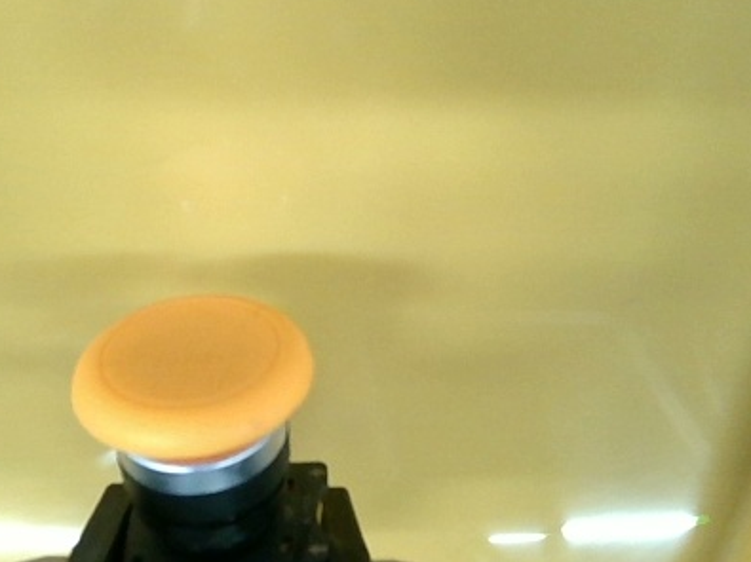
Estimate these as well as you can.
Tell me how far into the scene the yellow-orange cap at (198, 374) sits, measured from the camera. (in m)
0.124 m
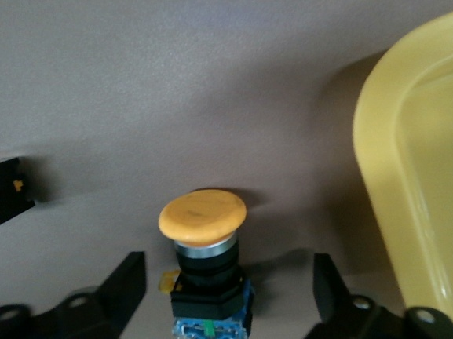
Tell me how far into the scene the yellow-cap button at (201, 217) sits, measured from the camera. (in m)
0.127 m
